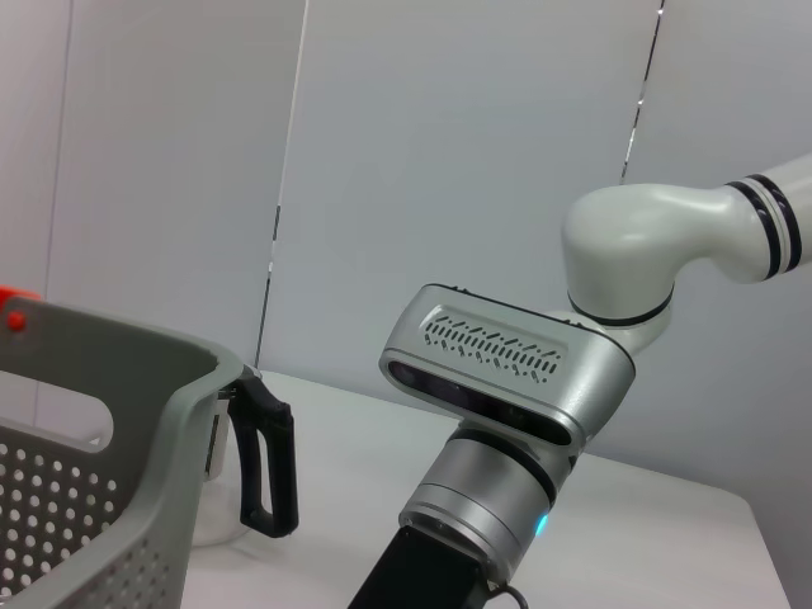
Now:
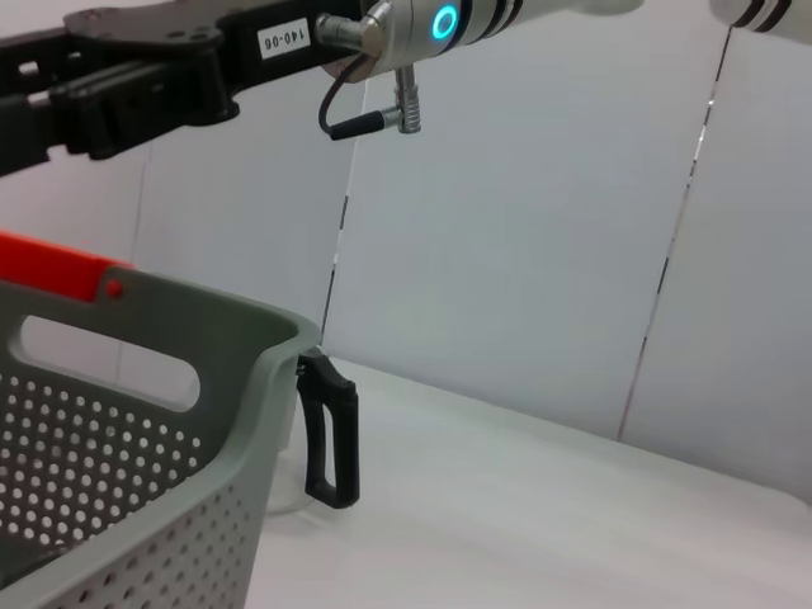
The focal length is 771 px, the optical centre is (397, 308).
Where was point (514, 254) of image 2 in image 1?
[451, 261]
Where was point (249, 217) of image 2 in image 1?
[175, 232]
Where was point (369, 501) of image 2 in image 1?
[309, 527]
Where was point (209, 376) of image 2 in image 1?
[122, 416]
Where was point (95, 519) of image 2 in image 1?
[7, 570]
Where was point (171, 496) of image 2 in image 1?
[72, 563]
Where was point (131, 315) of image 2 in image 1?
[36, 349]
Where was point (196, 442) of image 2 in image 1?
[111, 485]
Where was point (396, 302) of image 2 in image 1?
[334, 313]
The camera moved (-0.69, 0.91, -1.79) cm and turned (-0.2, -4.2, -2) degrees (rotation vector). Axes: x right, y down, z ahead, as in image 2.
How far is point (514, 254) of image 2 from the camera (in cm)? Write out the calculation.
Same point in image 1: (451, 261)
Lens distortion: small
Corrected for the turn = (451, 261) rotated by (0.2, 4.2, 2) degrees = (510, 261)
Parallax in y = 261 − 254 = 7 px, too small to triangulate
Depth ≈ 91.1 cm
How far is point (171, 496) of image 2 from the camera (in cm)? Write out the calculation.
Same point in image 1: (72, 563)
Lens distortion: small
Corrected for the turn = (72, 563) rotated by (0.2, 4.2, 2) degrees = (129, 543)
Parallax in y = 543 − 496 = 47 px
Pixels from centre = 543 − 308 = 235 px
Depth = (focal length × move down − pixels from centre × move ahead) / parallax = (771 × 0.91 − 235 × (-1.79)) / 47 = (701.61 − (-420.65)) / 47 = 1122.26 / 47 = 23.9 cm
